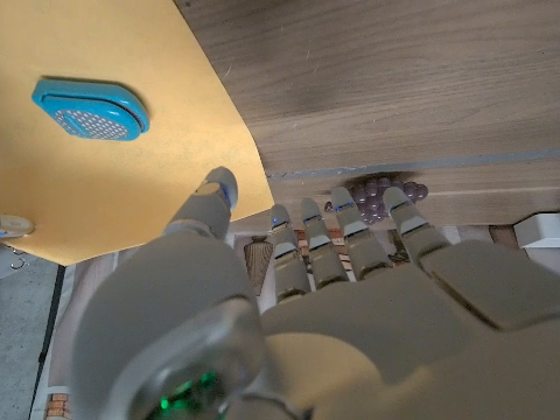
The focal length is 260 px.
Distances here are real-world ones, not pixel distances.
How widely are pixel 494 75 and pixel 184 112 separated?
269 mm

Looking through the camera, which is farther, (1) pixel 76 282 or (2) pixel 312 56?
(1) pixel 76 282

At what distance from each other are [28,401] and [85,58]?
985mm

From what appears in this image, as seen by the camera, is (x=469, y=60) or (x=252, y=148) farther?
(x=252, y=148)

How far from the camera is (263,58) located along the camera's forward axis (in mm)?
207

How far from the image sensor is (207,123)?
27.5cm

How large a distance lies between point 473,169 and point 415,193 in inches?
3.19

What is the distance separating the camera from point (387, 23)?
0.578 feet

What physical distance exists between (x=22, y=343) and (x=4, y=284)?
16.8 centimetres

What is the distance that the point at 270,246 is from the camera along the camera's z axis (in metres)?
0.605

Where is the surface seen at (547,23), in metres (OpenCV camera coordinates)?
(0.173, -0.110, 0.168)

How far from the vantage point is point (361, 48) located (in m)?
0.193

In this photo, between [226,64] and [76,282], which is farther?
[76,282]

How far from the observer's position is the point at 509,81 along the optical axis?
0.682 feet

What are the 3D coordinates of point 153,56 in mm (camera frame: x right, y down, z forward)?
(-99, -110, 209)

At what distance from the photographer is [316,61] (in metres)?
0.205

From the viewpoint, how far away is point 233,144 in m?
0.297

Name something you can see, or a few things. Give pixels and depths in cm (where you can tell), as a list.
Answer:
- sheet (63,175)
- phone (91,107)
- grapes (373,200): 34.2 cm
